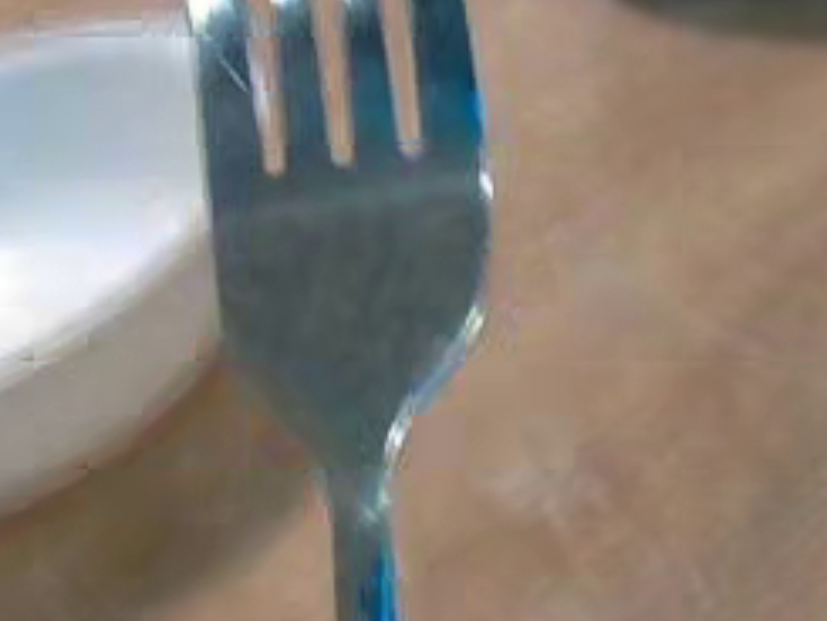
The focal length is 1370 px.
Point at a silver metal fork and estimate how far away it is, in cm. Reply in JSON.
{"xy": [352, 254], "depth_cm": 11.5}
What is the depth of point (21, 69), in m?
0.345
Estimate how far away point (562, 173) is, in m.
0.287
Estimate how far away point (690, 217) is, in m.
0.261
